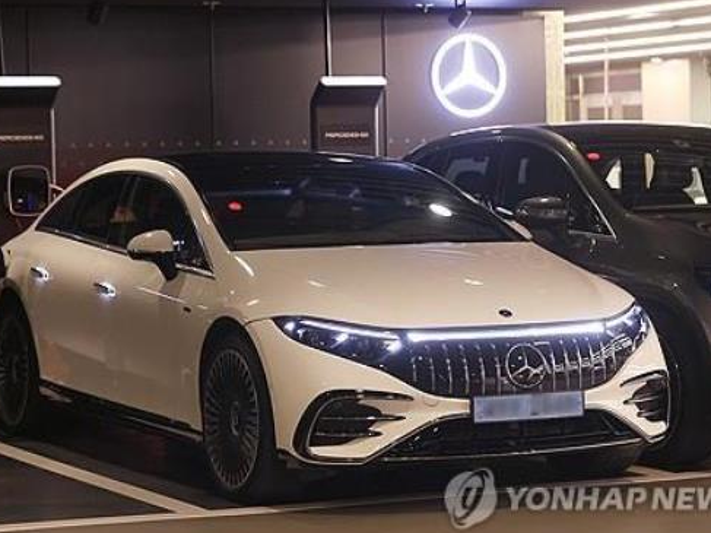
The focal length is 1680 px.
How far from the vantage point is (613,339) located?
7.45 m

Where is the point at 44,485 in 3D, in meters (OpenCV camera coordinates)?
(-1.52, 1.07, 8.20)

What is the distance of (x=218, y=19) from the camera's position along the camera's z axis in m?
13.6

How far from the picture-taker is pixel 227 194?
8.22 meters

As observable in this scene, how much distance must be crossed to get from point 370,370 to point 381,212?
160cm

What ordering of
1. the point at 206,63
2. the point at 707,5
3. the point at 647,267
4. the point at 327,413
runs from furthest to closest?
the point at 707,5 → the point at 206,63 → the point at 647,267 → the point at 327,413

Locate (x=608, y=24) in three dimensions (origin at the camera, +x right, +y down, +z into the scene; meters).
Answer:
(2.84, -2.72, 18.87)

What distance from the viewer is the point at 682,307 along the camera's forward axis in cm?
816

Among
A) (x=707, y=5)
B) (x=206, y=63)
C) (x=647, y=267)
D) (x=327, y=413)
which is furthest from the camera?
(x=707, y=5)

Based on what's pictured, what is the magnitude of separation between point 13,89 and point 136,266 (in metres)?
4.56

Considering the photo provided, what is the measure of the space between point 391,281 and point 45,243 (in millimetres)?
2815

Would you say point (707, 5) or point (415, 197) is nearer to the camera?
point (415, 197)

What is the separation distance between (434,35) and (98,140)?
10.2 feet

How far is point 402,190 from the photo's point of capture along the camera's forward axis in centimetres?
863

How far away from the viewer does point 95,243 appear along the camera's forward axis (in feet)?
29.3

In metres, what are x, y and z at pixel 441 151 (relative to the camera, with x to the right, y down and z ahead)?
(0.54, -0.72, 10.48)

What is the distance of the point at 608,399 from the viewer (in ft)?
24.1

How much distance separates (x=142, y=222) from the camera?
28.3 feet

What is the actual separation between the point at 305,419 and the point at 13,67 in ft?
22.3

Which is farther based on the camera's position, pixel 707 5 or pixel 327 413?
pixel 707 5

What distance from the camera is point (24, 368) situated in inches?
377

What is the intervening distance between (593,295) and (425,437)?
1.13 m

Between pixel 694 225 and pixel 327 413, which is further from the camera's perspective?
pixel 694 225
